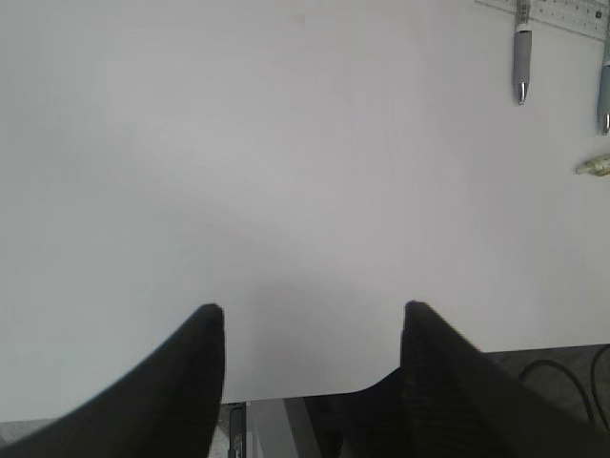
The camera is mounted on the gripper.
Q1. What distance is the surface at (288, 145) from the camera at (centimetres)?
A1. 35.0 centimetres.

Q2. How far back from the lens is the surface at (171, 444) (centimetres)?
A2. 7.7 centimetres or so.

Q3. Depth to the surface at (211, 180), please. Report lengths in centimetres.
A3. The camera is 34.3 centimetres from the surface at (211, 180).

